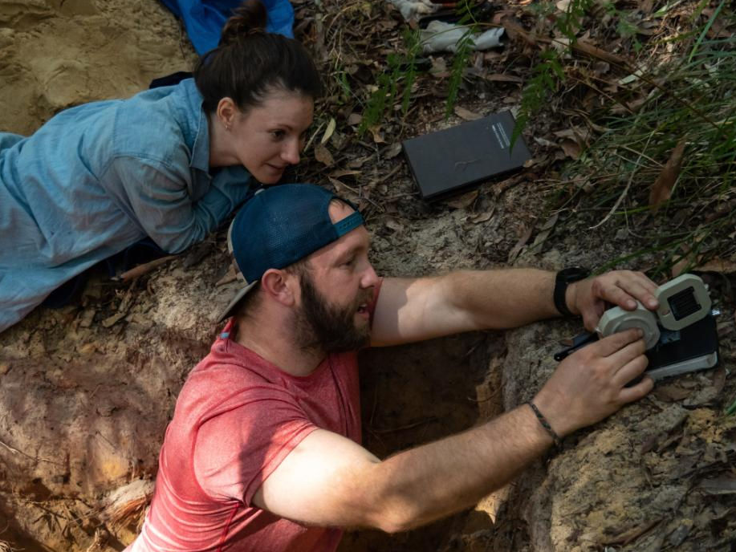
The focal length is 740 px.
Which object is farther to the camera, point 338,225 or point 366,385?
point 366,385

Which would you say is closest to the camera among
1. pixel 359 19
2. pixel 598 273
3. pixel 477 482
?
pixel 477 482

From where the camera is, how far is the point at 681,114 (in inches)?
112

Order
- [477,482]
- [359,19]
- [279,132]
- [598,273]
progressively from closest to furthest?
[477,482], [598,273], [279,132], [359,19]

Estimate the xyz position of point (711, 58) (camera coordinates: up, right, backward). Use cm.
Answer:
(90, 142, -302)

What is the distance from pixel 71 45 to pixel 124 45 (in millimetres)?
322

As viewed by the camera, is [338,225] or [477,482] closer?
[477,482]

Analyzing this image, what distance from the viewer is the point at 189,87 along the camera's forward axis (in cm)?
381

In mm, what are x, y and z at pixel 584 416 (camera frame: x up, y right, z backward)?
(-446, 690, -2336)

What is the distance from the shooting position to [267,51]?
363 centimetres

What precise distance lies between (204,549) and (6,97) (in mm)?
3140

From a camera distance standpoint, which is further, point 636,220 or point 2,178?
point 2,178

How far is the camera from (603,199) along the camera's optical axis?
304 centimetres

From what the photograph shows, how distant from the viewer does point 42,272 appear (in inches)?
153

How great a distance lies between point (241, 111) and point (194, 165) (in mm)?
363

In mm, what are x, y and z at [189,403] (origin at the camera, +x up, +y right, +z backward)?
(-488, -684, -2845)

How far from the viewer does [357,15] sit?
4577mm

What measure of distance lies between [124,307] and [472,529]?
2.13m

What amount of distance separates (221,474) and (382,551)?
1800 millimetres

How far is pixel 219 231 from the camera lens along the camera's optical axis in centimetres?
394

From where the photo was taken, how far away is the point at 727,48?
3.19 meters

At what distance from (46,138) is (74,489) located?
195 centimetres

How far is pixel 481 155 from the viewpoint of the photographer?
11.9 ft
